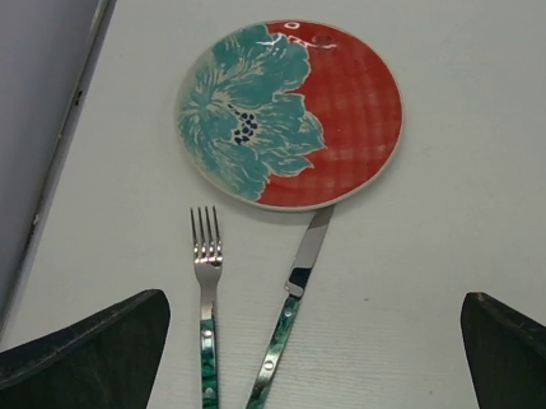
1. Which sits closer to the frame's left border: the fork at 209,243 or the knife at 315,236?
the fork
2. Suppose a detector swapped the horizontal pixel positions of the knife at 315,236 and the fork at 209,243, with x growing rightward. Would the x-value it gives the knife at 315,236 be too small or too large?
too small
